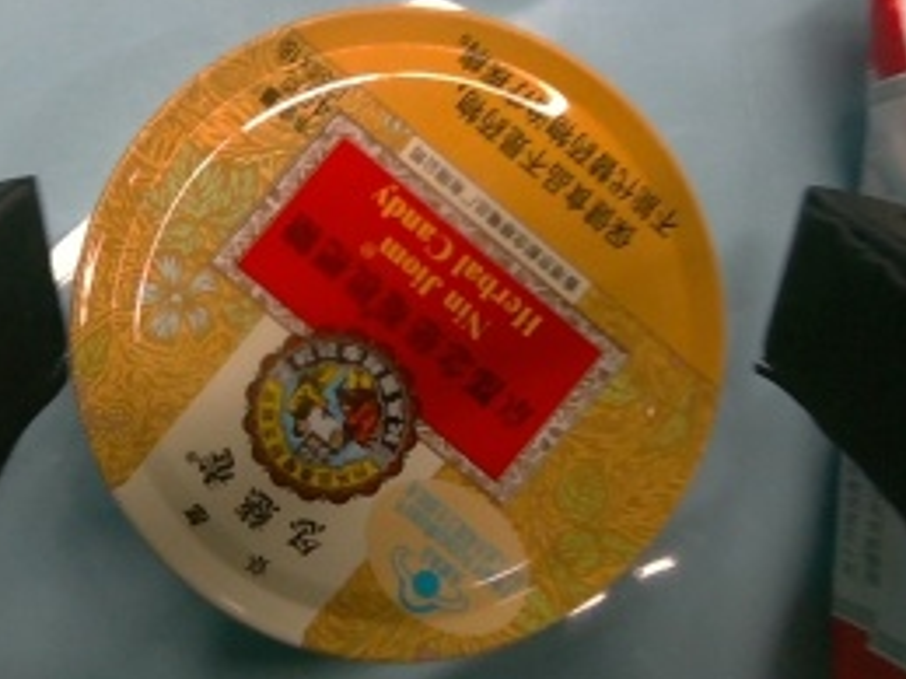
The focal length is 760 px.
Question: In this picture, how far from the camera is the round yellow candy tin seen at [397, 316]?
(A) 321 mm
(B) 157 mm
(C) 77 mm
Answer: (C)

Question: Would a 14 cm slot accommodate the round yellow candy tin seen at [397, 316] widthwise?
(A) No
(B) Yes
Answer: (B)

